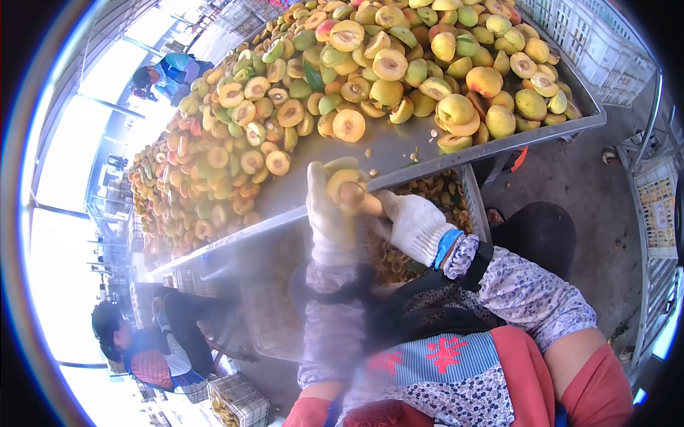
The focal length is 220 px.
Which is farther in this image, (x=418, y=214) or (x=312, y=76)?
(x=312, y=76)

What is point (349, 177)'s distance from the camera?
28.0cm

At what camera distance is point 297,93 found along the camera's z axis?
41.9 centimetres

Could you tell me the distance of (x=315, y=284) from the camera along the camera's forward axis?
277 millimetres

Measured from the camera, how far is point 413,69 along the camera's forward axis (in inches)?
12.13

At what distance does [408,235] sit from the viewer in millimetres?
277

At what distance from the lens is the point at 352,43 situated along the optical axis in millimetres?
307

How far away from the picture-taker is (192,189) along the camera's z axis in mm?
494

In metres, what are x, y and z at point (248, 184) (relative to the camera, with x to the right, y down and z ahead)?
(-0.282, -0.084, 0.496)

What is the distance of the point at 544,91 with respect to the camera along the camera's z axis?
222 mm

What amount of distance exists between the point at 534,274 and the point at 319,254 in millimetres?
280

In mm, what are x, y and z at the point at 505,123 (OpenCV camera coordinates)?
(228, -148, 265)

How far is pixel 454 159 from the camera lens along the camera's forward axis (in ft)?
0.99

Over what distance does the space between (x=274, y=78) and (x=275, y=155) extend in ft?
0.58

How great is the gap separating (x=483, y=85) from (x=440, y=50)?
0.316ft

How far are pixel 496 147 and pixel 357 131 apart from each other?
0.837 ft

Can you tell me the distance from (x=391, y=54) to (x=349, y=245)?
324mm

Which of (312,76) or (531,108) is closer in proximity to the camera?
(531,108)

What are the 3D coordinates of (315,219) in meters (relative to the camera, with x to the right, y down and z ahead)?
(-0.054, 0.001, 0.265)

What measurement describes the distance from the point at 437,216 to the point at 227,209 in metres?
0.51
